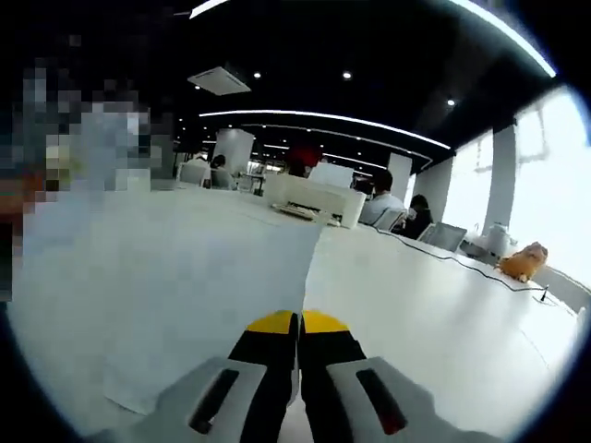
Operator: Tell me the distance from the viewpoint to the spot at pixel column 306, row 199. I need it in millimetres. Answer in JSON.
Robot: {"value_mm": 820}
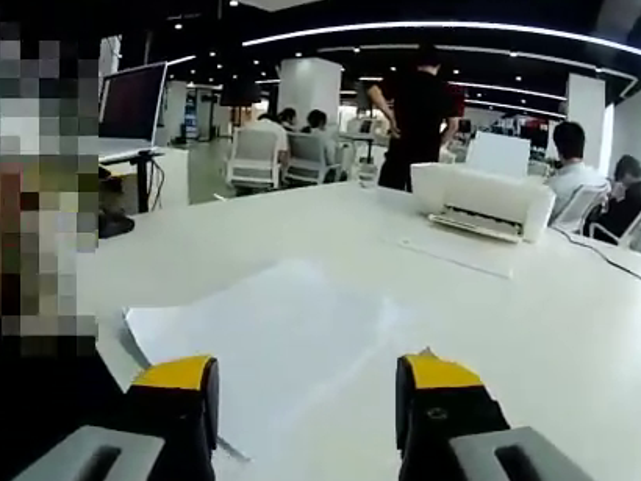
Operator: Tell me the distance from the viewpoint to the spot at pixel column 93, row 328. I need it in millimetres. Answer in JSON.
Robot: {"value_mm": 302}
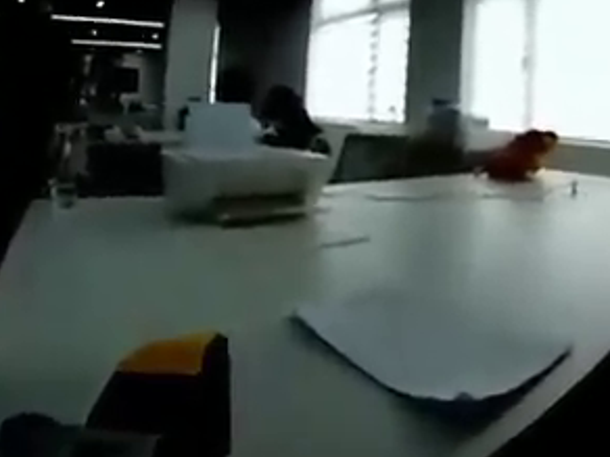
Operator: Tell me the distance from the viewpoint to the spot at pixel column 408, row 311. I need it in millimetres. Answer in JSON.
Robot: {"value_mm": 584}
